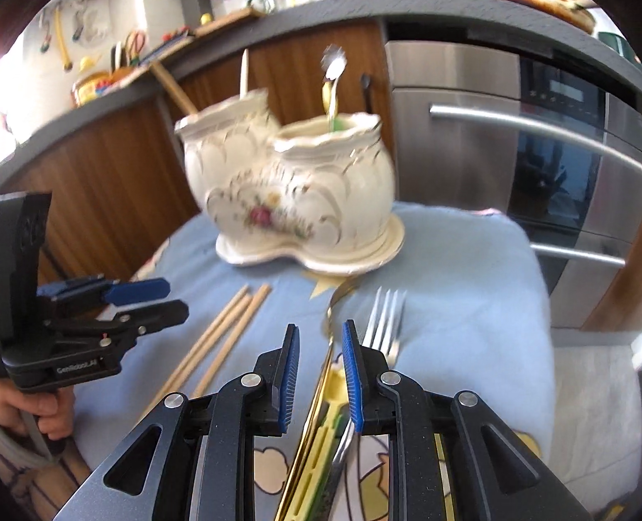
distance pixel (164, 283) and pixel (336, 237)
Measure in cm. 15.2
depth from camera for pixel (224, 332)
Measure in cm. 18.9
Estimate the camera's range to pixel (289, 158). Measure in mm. 150
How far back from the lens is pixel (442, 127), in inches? 12.6
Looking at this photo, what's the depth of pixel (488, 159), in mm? 321
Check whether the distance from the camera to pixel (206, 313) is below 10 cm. Nope.
